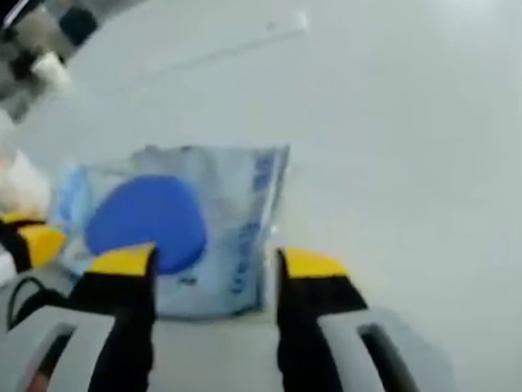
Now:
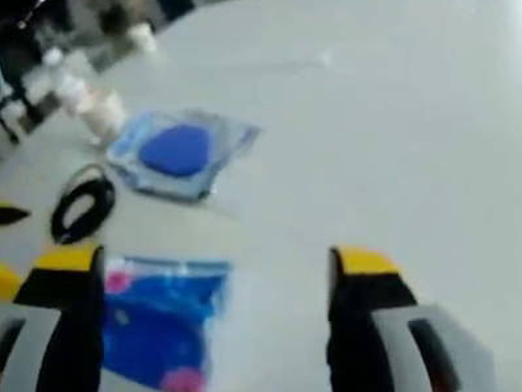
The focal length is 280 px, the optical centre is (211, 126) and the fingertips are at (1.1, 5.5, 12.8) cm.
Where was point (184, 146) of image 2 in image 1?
[156, 213]
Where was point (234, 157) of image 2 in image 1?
[267, 214]
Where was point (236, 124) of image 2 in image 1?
[226, 153]
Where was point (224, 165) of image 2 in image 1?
[262, 235]
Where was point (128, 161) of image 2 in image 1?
[72, 255]
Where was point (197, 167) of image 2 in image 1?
[198, 249]
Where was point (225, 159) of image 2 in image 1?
[257, 225]
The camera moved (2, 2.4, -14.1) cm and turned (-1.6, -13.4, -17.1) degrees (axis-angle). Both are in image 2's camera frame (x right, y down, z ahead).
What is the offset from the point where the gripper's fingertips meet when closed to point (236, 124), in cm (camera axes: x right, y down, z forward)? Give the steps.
Same point in image 1: (226, 153)
Lens distortion: small
Corrected for the turn = (226, 153) rotated by (1.6, 13.4, 17.1) degrees = (285, 159)
Disparity in x = 285 − 236 = 49 px
Pixels from centre = 285 − 211 = 74 px
Depth = (focal length × move right − pixels from centre × move ahead) ÷ disparity = (280 × 2 − 74 × (-14.1)) ÷ 49 = (560 − (-1043.4)) ÷ 49 = 1603.4 ÷ 49 = 32.7 cm
Right of the camera = (x − centre x) × depth ÷ focal length = (236 − 211) × 32.7 ÷ 280 = 2.9 cm
Down from the camera = (y − centre y) × depth ÷ focal length = (124 − 126) × 32.7 ÷ 280 = -0.2 cm
Offset = (right, down, depth) − fingertips = (2.9, -0.2, 32.7) − (1.1, 5.5, 12.8) = (1.8, -5.7, 19.9) cm
Between the fingers? no
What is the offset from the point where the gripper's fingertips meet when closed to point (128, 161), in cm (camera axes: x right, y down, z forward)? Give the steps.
Same point in image 1: (72, 255)
Lens distortion: too large to triangulate
Estimated depth ≈ 36.0 cm
Right of the camera ≈ -11.1 cm
Down from the camera ≈ 4.7 cm
Offset = (right, down, depth) − fingertips = (-11.1, 4.7, 36.0) − (1.1, 5.5, 12.8) = (-12.2, -0.8, 23.2) cm
Between the fingers? no
